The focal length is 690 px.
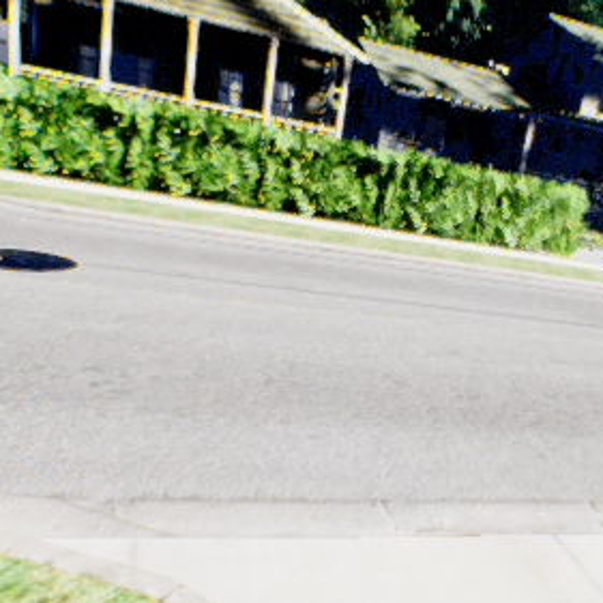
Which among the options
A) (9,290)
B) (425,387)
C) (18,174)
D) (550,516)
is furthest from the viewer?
(18,174)

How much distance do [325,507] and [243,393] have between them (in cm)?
162

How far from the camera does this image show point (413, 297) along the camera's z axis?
9.41m

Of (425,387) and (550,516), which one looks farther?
(425,387)

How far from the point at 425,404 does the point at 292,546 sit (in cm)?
236

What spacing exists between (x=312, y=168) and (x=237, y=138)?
1609 mm

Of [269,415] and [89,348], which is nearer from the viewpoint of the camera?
[269,415]

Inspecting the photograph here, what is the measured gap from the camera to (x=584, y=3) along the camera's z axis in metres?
44.5

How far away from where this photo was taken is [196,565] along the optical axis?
3.01 m

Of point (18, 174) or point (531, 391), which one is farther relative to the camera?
point (18, 174)

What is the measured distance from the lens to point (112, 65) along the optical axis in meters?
27.5

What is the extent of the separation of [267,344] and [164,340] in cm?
87

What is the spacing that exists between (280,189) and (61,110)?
4.42 metres

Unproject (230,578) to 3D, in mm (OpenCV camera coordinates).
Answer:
(-288, 1192, 2930)

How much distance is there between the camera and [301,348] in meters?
6.34

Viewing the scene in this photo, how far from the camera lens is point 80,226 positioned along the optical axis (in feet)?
35.3

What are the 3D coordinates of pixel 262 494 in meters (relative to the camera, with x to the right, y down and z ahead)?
(-0.19, 1.04, 3.67)

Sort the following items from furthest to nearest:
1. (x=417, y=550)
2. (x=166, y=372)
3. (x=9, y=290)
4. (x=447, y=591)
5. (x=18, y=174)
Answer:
(x=18, y=174) → (x=9, y=290) → (x=166, y=372) → (x=417, y=550) → (x=447, y=591)

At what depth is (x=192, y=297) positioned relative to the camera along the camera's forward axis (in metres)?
7.60

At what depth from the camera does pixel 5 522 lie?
3.22 metres

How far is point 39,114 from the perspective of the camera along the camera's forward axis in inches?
566

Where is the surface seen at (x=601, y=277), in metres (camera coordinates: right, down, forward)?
(6.49, -0.51, 14.02)

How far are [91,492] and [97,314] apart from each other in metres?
3.19
